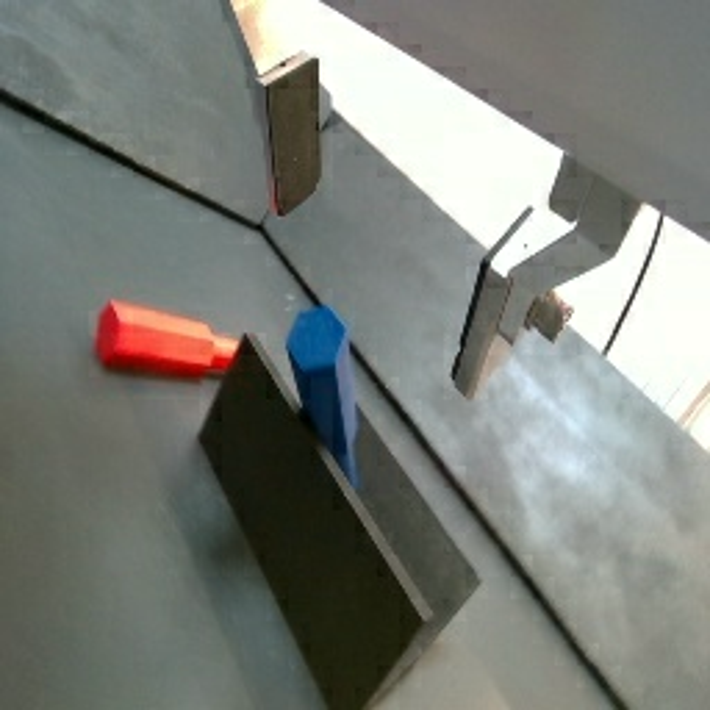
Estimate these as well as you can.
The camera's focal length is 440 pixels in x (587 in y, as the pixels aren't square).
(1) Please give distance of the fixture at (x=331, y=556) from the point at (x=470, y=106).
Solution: ~55.1 centimeters
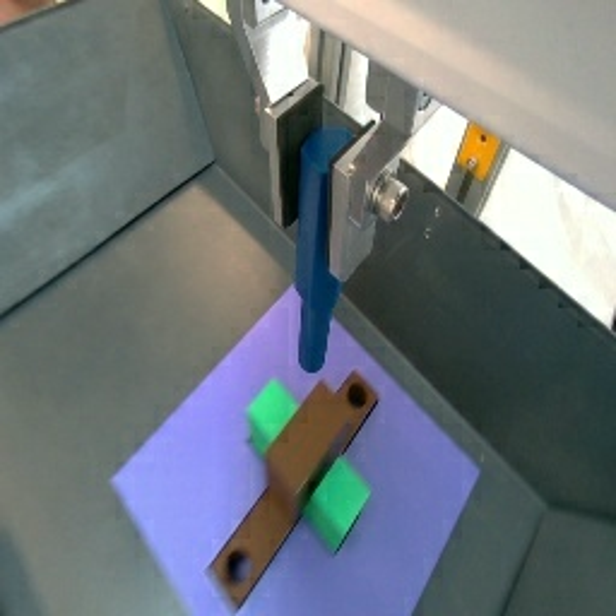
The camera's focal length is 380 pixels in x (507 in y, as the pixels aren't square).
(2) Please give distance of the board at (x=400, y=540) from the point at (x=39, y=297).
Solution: ~45.1 centimeters
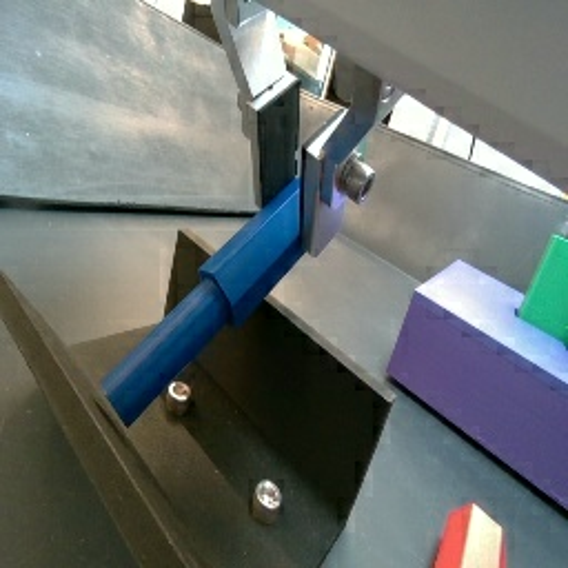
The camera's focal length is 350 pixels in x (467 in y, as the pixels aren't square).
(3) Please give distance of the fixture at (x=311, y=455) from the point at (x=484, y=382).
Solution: ~13.6 centimeters
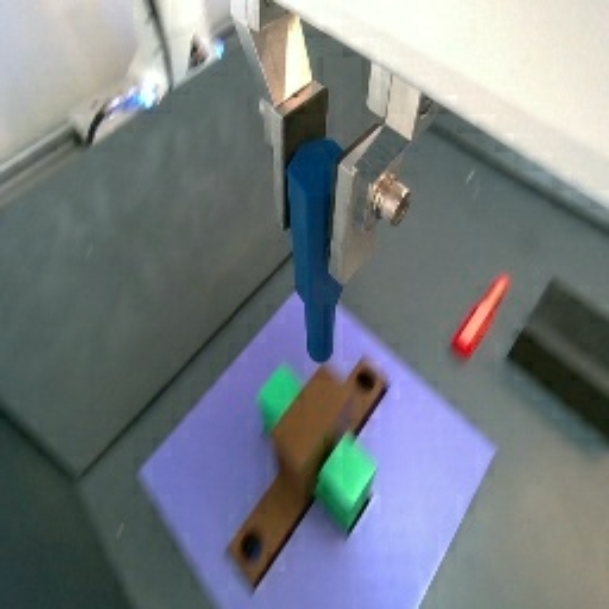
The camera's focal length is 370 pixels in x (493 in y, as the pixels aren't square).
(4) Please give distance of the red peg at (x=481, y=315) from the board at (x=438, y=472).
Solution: ~17.7 centimeters
